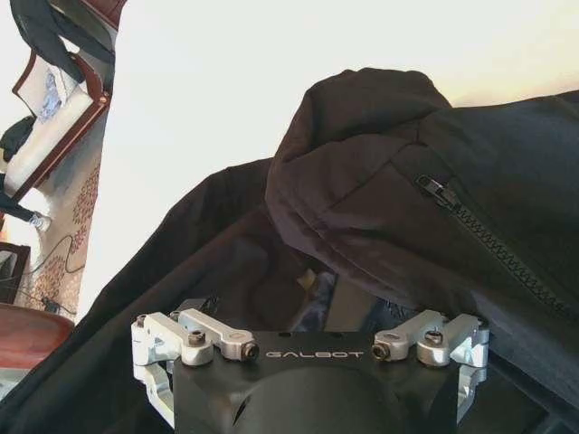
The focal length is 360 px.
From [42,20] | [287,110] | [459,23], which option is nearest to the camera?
[459,23]

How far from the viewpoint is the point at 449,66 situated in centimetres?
28.3

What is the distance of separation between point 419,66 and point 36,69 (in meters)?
3.612

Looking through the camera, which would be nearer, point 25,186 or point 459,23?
point 459,23

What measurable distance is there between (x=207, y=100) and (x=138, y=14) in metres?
0.780

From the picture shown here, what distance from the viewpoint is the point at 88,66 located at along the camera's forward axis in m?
2.398

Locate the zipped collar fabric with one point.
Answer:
(380, 163)

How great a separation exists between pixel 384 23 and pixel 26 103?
374.1cm

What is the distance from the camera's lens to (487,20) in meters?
0.280

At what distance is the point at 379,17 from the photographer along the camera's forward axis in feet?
1.161

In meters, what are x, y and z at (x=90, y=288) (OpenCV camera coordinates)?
(-0.291, 0.103, 0.523)

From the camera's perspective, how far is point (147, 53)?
0.822 m

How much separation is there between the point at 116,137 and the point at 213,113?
342mm

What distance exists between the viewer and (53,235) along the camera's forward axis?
279.0 centimetres

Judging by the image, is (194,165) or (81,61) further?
(81,61)

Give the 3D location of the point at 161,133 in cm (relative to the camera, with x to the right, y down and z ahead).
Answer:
(-19.3, -13.5, 54.9)

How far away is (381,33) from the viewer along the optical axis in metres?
0.344

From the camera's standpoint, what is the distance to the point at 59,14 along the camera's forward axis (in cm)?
210.6
